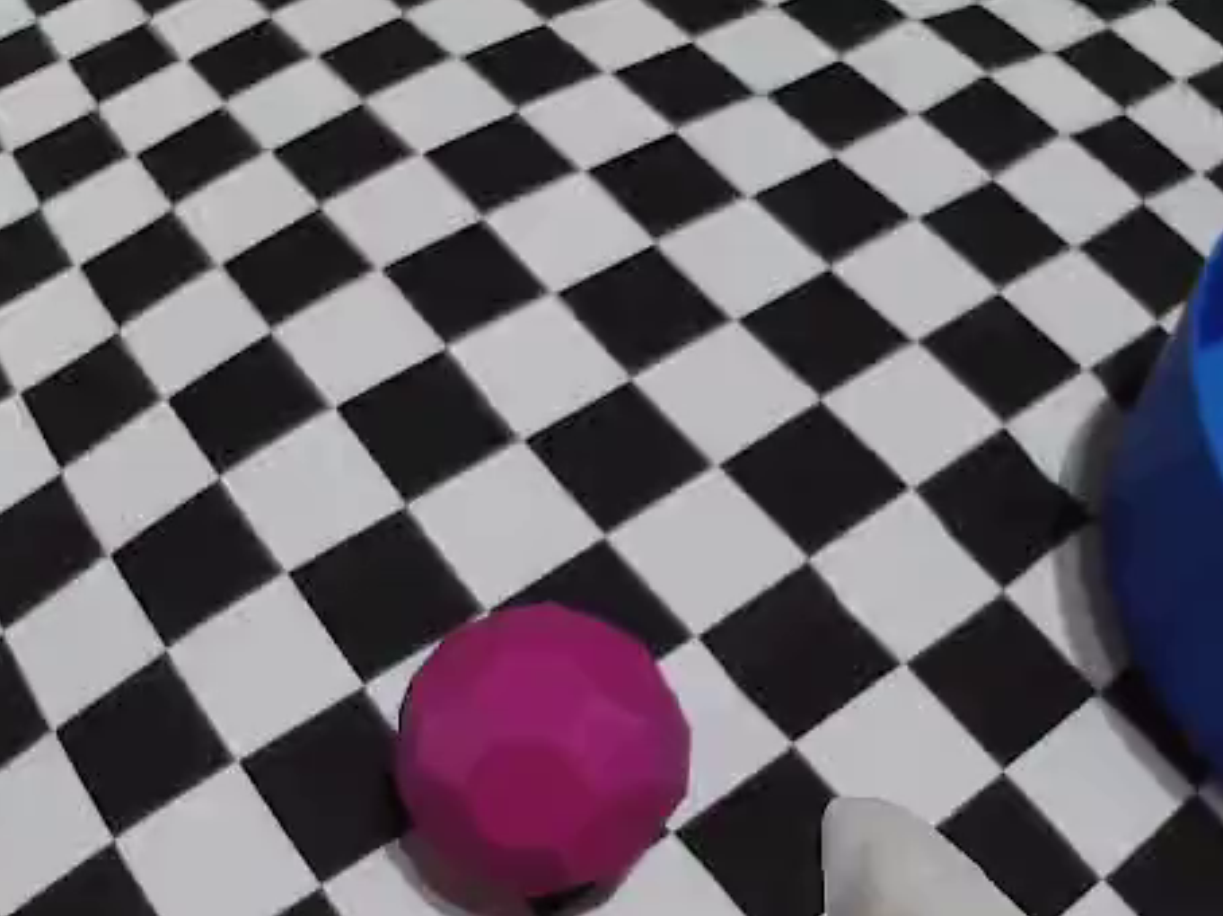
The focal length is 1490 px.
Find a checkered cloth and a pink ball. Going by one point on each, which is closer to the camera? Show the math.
Checkered cloth: pixel (227, 324), depth ≈ 22.2 cm
Pink ball: pixel (545, 742), depth ≈ 15.7 cm
Comparison: 15.7 < 22.2
Closer to the camera: pink ball
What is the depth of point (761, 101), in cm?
25.8
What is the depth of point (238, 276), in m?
0.23
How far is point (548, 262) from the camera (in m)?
0.23
